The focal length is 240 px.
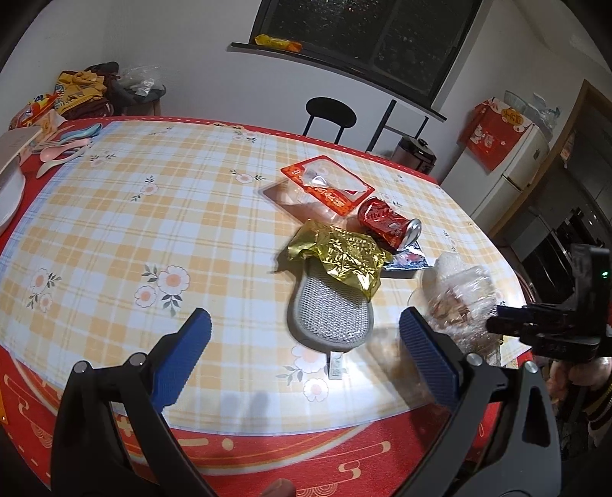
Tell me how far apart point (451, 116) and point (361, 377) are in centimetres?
201.5

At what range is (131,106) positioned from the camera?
0.744 meters

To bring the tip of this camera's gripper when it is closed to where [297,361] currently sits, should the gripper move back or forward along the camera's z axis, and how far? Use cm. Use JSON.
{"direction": "forward", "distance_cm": 9.3}

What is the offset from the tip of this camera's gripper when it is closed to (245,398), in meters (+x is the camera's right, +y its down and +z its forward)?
(-0.057, 0.109, 0.052)

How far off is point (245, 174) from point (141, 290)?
0.897ft

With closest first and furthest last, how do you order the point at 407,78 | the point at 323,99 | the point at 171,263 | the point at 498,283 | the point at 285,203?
the point at 171,263
the point at 285,203
the point at 498,283
the point at 323,99
the point at 407,78

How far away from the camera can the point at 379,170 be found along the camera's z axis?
1.978 feet

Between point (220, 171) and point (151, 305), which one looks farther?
point (220, 171)

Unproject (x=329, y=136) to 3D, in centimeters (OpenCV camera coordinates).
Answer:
(15.1, -72.0, 144.3)

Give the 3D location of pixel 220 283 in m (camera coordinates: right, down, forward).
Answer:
(-0.098, 0.044, 0.255)

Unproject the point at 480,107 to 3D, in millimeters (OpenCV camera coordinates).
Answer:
(1407, -1116, 1257)

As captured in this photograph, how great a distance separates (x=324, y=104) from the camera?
96.5cm

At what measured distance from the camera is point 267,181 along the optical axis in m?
0.411

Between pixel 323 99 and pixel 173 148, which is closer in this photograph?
pixel 173 148

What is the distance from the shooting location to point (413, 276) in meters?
0.363

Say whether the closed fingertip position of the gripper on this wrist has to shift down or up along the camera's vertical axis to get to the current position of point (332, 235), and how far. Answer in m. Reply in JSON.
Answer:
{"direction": "up", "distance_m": 0.048}

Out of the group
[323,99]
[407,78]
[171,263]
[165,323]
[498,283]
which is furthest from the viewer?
[407,78]

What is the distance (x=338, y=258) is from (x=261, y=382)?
0.541 feet

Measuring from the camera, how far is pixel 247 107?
1136 mm

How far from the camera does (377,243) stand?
1.168 feet

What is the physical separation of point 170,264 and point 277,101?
123.6 centimetres

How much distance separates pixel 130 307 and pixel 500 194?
6.734 feet

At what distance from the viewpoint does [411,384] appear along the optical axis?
23.4 centimetres

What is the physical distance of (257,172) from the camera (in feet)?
1.373

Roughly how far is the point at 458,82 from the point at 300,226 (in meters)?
1.858

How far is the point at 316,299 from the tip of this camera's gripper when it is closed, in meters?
0.133

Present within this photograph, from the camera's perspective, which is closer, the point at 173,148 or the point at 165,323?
the point at 165,323
